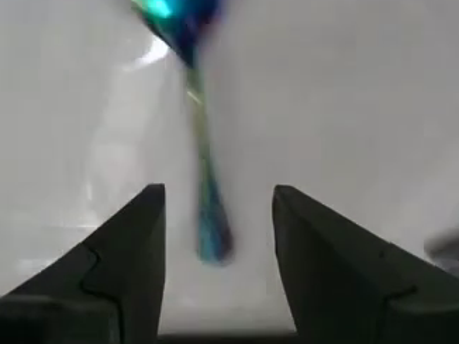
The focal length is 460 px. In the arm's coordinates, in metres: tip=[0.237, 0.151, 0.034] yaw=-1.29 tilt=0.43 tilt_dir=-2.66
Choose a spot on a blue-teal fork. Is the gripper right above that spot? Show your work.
Blue-teal fork: pixel (190, 78)
Going straight down, the gripper lands at: (201, 96)
Gap right in the image: about -0.003 m
Gap up in the image: about 0.007 m
Image right, in the arm's axes = (cos(yaw), sin(yaw)) = (cos(-1.29), sin(-1.29)) = (0.277, -0.961)
Image up, in the arm's axes = (-sin(yaw), cos(yaw)) = (0.961, 0.277)
Move = gap right * image right + gap up * image up = -0.003 * (0.277, -0.961) + 0.007 * (0.961, 0.277) = (0.006, 0.005) m
New position = tip + move = (0.237, 0.151) + (0.006, 0.005) = (0.243, 0.156) m
Distance to move = sqrt(0.006^2 + 0.005^2) = 0.008 m
Lined up (within 0.02 m)? 0.008 < 0.02, so yes
